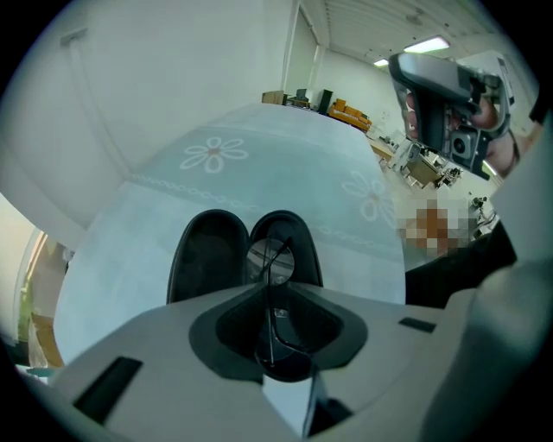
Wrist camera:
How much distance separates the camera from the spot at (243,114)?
42.4 cm
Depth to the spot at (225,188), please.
20.4 cm
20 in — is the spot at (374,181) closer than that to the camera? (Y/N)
Y
